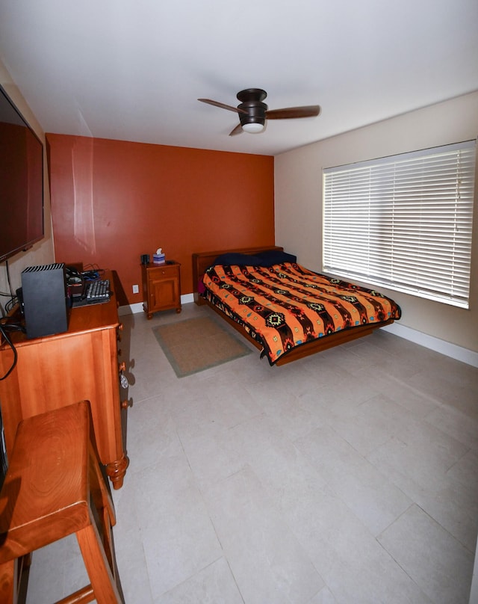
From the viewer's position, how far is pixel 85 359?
1.44 meters

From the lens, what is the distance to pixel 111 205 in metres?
3.95

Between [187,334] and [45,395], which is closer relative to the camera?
[45,395]

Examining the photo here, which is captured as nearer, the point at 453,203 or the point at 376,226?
the point at 453,203

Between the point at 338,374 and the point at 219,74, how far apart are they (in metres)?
2.56

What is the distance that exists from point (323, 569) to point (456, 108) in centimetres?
357

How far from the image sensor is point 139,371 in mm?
2770

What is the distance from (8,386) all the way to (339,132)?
13.8 ft

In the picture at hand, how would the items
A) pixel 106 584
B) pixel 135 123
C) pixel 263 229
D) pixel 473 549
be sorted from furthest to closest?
pixel 263 229 → pixel 135 123 → pixel 473 549 → pixel 106 584

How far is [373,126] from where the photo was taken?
3.44 m

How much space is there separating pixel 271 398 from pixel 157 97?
106 inches

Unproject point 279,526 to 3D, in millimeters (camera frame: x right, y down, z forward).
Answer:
(192, 1058, 1414)

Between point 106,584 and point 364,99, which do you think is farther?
point 364,99

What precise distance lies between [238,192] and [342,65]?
2.88 m

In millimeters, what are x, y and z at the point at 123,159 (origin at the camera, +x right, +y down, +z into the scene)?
(-1510, -1862, 3924)

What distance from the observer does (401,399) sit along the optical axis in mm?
2311

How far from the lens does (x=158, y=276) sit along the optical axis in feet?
13.2

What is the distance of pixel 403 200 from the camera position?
3.26 m

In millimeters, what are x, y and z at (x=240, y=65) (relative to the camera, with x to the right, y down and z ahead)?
(8, -1631, 2068)

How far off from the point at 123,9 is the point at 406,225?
304 centimetres

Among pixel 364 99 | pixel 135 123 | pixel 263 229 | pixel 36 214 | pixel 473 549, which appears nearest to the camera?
pixel 473 549

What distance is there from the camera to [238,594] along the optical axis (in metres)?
1.17

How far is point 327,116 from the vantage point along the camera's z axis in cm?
315
